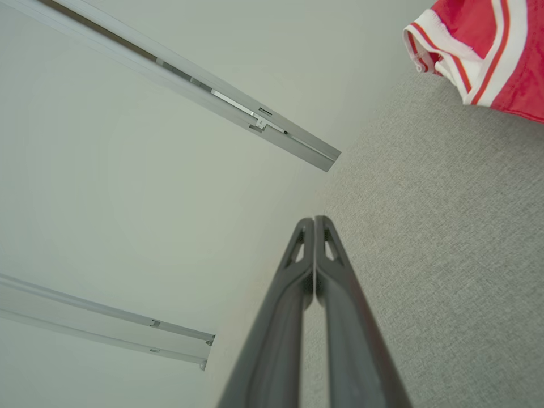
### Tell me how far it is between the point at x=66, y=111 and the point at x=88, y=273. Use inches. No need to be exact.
Best guess: 25 inches.

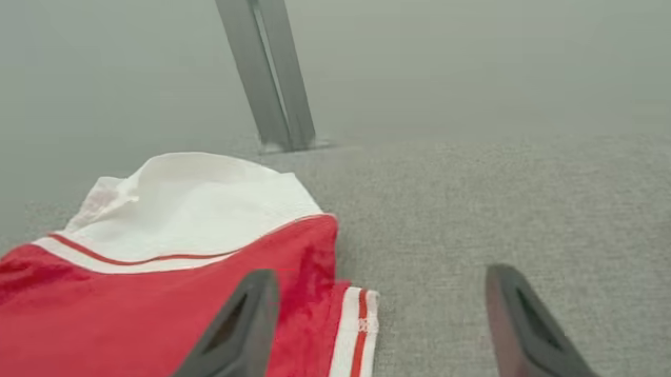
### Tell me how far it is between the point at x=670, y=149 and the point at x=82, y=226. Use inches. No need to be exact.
Best guess: 13 inches.

